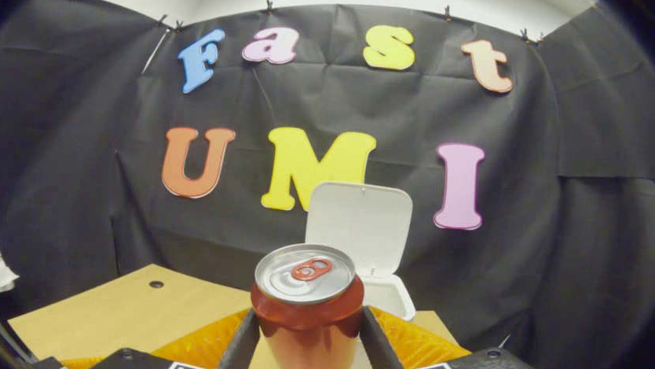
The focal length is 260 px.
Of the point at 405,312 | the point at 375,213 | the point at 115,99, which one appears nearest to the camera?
the point at 405,312

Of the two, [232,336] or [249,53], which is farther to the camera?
[249,53]

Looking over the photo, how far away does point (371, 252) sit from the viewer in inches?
18.56

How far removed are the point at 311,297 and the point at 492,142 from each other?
87.6cm

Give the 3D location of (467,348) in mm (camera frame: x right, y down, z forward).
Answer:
(583, 722, 671)

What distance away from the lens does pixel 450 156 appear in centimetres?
75.1

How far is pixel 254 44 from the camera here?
33.74 inches

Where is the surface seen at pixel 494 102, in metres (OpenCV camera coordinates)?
(0.618, -0.351, 0.724)

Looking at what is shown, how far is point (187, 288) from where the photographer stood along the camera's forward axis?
0.72 metres

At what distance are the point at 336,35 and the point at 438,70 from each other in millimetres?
424

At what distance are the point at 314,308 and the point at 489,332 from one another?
3.409 ft

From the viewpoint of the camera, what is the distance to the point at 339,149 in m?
0.82

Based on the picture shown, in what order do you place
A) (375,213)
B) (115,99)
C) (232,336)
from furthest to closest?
1. (115,99)
2. (375,213)
3. (232,336)

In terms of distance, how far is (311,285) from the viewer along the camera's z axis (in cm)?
11.0

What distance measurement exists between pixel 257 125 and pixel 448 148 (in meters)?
0.67

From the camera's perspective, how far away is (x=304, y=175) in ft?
2.71

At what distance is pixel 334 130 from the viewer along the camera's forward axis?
82.3 centimetres

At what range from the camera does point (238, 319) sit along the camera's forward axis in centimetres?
11.1

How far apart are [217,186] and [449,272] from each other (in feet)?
2.92

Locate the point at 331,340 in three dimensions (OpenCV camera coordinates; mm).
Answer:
(4, 89, 104)

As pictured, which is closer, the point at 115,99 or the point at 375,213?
the point at 375,213

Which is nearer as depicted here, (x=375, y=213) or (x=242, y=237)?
(x=375, y=213)

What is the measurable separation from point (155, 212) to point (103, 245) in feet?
1.25
